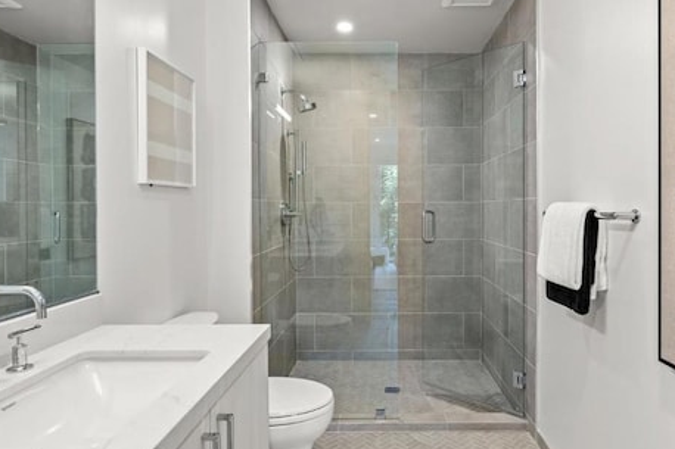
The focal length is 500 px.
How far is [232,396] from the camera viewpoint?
51.8 inches

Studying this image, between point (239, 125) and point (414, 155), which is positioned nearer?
point (239, 125)

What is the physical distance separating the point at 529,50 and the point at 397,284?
64.4 inches

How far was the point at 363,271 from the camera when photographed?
303cm

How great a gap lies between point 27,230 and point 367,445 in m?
1.93

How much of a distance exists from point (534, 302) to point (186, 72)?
210cm

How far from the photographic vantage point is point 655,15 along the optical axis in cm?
138

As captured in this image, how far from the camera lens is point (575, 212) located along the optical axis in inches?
72.0

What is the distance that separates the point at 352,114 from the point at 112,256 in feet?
5.16

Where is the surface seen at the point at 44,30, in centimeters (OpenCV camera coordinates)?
(-81, -55, 146)

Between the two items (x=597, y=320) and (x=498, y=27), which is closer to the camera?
(x=597, y=320)

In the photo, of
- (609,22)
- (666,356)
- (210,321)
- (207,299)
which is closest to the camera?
(666,356)

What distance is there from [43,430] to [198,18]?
6.79 feet

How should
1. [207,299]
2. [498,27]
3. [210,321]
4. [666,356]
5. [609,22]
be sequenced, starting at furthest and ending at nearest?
[498,27]
[207,299]
[210,321]
[609,22]
[666,356]

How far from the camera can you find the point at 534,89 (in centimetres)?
255

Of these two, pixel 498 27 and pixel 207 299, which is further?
pixel 498 27

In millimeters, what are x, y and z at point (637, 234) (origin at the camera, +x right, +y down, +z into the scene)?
(957, 34, 1532)

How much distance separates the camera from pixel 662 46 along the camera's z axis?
1.32 m

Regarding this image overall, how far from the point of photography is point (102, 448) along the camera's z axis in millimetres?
855

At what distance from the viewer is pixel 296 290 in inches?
122

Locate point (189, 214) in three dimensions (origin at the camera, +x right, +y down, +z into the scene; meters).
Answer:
(-0.70, -0.05, 2.50)

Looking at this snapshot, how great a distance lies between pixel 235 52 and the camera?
8.83 ft

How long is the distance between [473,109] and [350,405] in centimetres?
232
